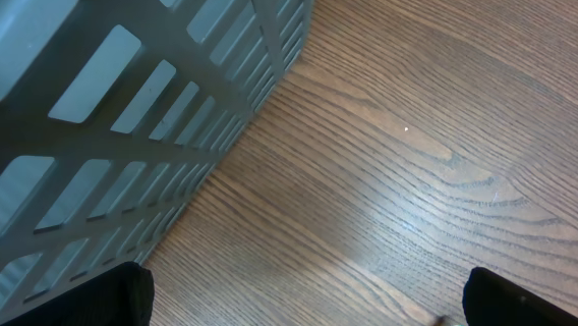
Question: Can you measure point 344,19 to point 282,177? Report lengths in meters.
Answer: 0.149 m

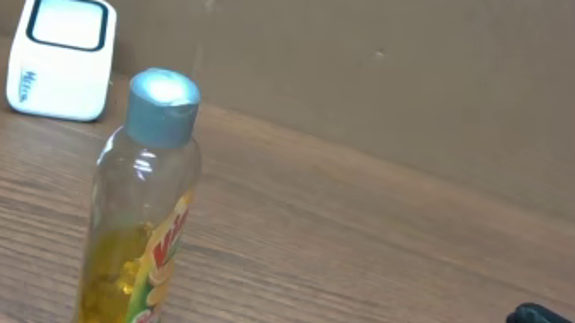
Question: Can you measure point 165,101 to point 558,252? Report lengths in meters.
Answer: 0.479 m

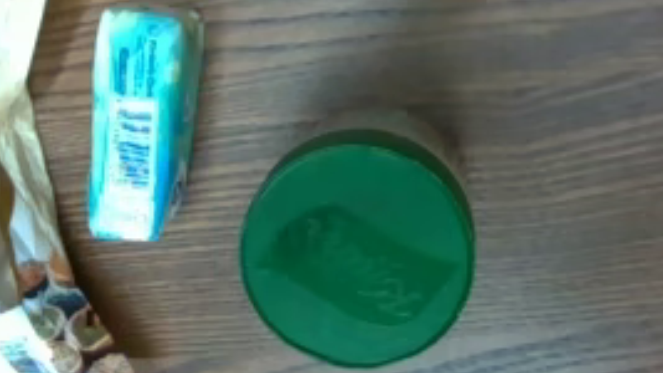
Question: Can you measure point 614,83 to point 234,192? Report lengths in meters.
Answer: 0.140 m

